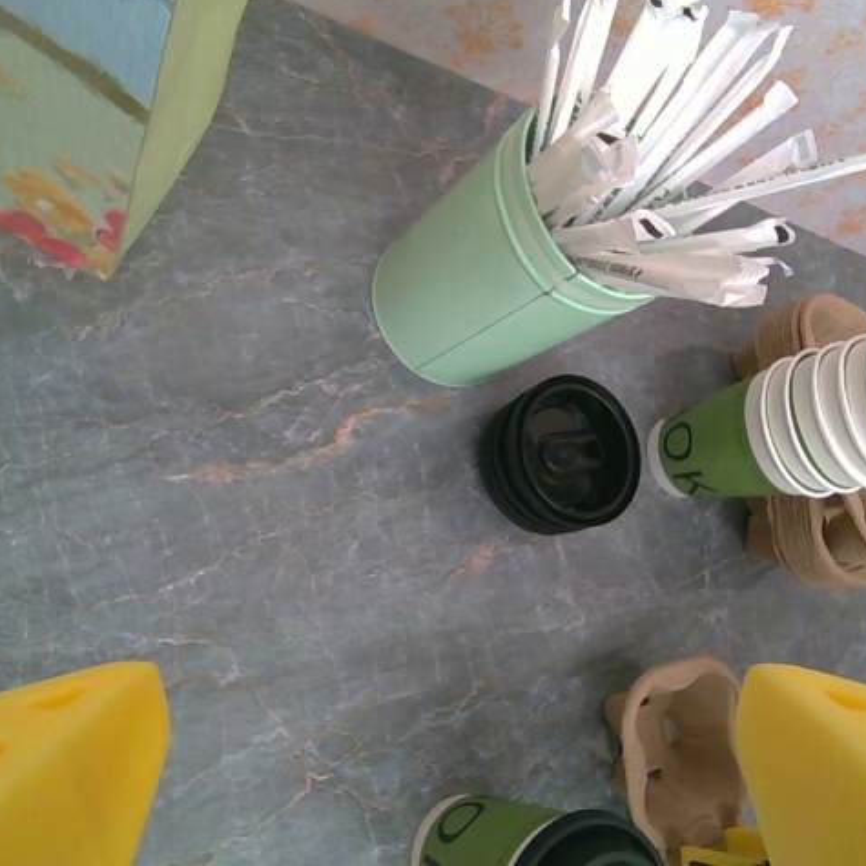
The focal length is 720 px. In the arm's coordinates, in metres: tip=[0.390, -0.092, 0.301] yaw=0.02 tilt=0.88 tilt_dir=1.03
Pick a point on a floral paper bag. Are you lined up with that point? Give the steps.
Floral paper bag: at (51, 110)
Going straight down, the gripper lands at: (127, 644)
Gap right in the image ≈ -0.060 m
Gap up in the image ≈ 0.189 m
Image right, in the arm's axes = (cos(yaw), sin(yaw)) = (cos(0.02), sin(0.02)) = (1.000, 0.020)
Image up, in the arm's axes = (-sin(yaw), cos(yaw)) = (-0.020, 1.000)
Move = gap right × image right + gap up × image up = -0.060 × (1.000, 0.020) + 0.189 × (-0.020, 1.000) = (-0.064, 0.188) m
New position = tip + move = (0.390, -0.092) + (-0.064, 0.188) = (0.326, 0.096) m
Length of the move = √((-0.064)² + 0.188²) = 0.199 m
Lined up (within 0.02 m)? 0.199 ≥ 0.02, so no
